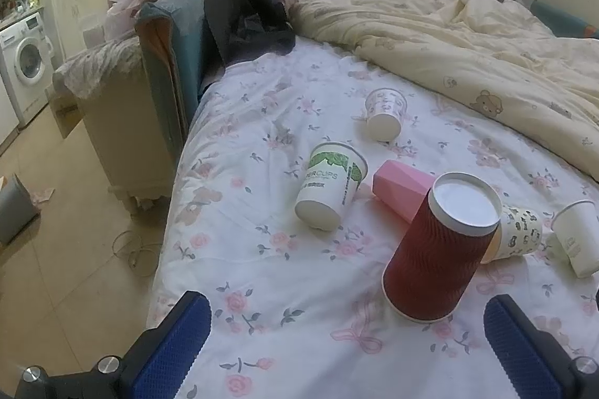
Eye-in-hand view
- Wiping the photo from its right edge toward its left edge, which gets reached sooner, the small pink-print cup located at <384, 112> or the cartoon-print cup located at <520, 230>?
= the cartoon-print cup
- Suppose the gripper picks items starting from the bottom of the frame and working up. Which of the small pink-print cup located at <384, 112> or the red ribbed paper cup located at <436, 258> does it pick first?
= the red ribbed paper cup
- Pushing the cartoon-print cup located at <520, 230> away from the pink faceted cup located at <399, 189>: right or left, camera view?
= right
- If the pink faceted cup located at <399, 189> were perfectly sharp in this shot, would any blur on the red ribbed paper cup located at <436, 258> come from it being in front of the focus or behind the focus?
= in front of the focus
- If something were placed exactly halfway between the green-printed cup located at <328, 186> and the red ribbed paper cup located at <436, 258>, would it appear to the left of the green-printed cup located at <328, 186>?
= no
